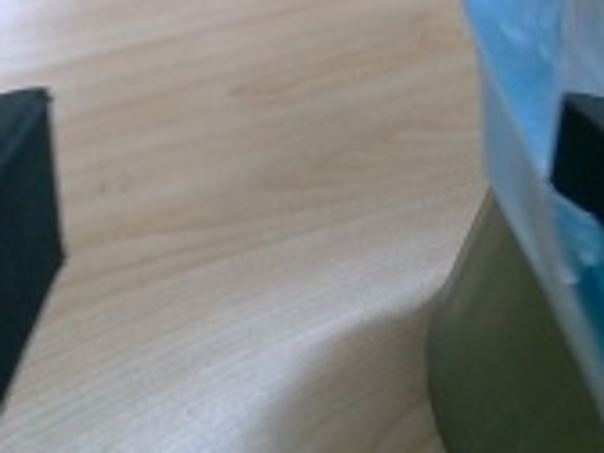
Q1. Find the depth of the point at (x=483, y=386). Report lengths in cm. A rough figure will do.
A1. 24 centimeters

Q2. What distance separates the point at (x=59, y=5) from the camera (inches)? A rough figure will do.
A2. 14 inches

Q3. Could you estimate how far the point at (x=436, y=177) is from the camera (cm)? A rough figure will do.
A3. 35 centimeters

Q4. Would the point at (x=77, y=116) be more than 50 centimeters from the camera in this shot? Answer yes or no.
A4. No

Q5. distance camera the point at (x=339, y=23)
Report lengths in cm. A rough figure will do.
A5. 41 centimeters

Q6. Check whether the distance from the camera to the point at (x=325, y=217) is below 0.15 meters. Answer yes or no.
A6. No

